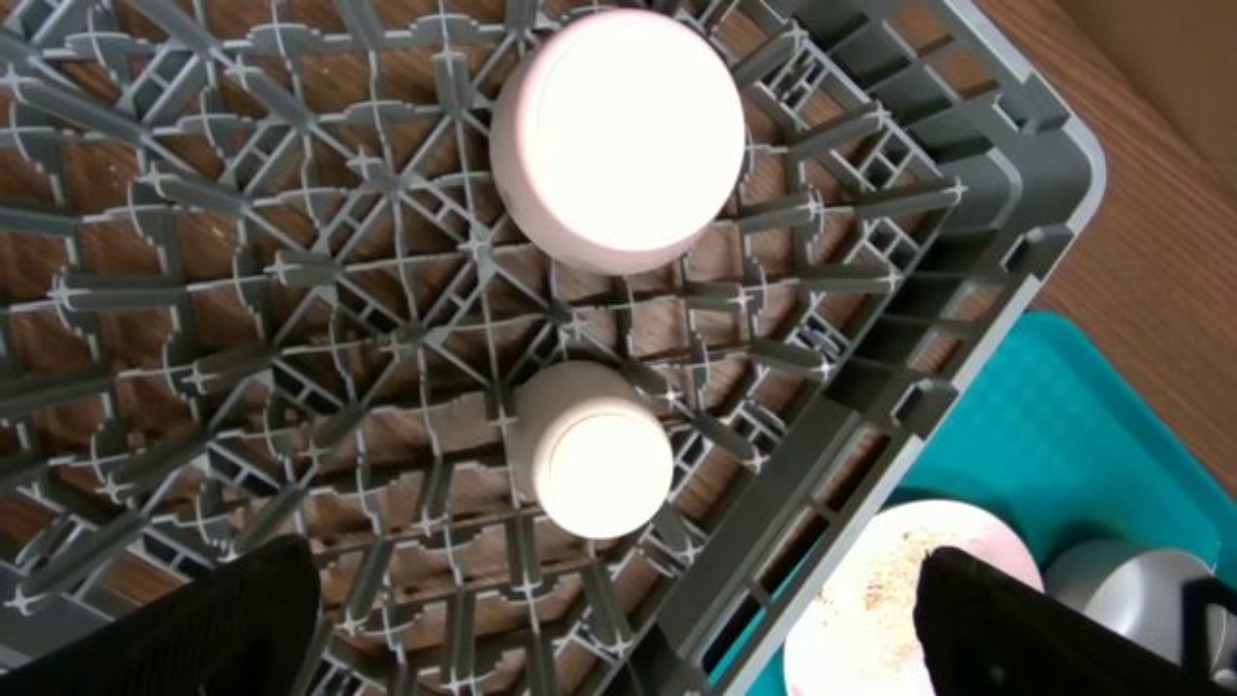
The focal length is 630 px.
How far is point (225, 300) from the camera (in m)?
0.31
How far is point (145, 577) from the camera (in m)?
0.31
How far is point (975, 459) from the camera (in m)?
0.41
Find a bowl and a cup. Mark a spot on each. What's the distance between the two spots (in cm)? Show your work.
Bowl: at (619, 132), depth ≈ 25.4 cm
Cup: at (594, 455), depth ≈ 24.2 cm
Offset across the image ≈ 12.9 cm
Depth offset = 25.4 − 24.2 = 1.2 cm
Distance = √(offset across the image² + depth offset²) = √(12.9² + 1.2²) = 13.0 cm
